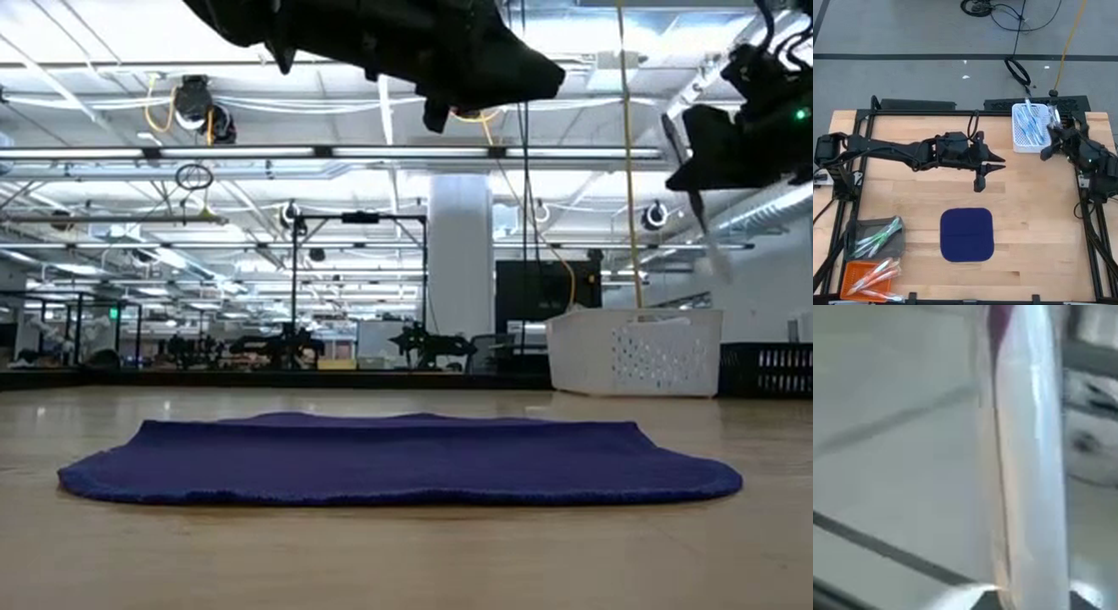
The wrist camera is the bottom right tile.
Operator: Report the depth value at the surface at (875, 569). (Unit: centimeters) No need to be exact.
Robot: 184 centimeters.
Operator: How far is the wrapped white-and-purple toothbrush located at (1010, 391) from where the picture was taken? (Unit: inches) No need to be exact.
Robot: 3 inches.
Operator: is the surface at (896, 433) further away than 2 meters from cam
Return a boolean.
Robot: True
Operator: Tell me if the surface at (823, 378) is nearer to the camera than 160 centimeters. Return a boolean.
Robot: False
